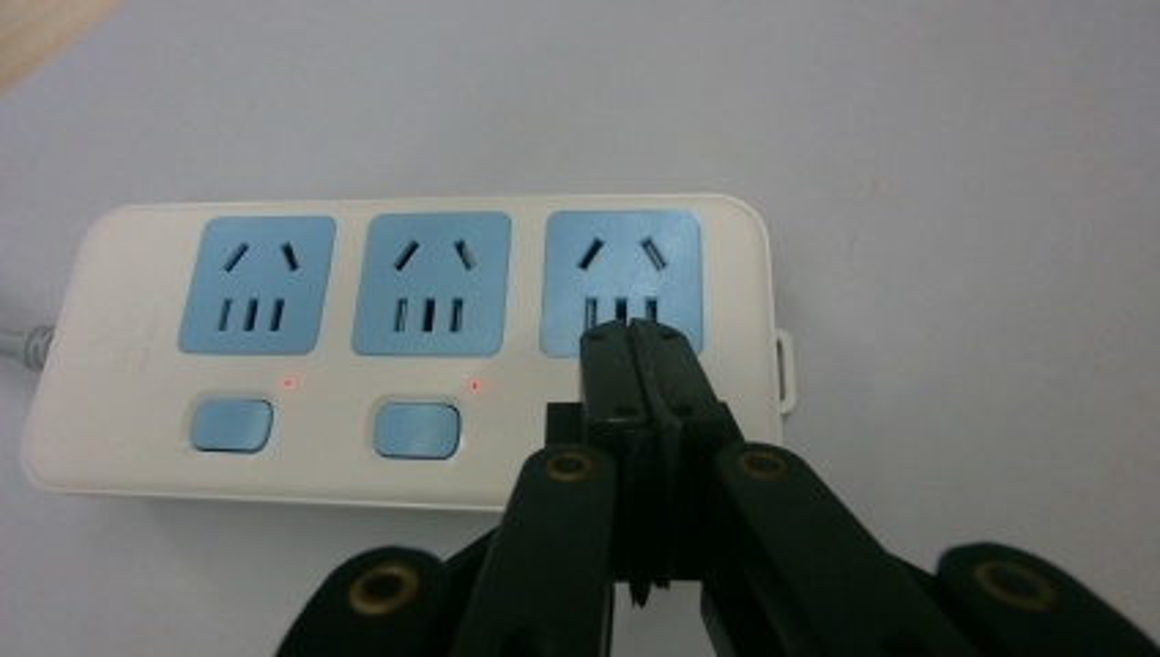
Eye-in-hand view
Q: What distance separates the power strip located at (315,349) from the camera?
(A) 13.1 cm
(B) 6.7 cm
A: (A) 13.1 cm
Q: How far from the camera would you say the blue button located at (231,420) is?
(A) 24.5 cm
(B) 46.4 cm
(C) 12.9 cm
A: (C) 12.9 cm
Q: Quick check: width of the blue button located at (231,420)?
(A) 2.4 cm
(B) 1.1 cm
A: (B) 1.1 cm
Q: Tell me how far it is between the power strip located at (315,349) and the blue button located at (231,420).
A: 2.3 cm
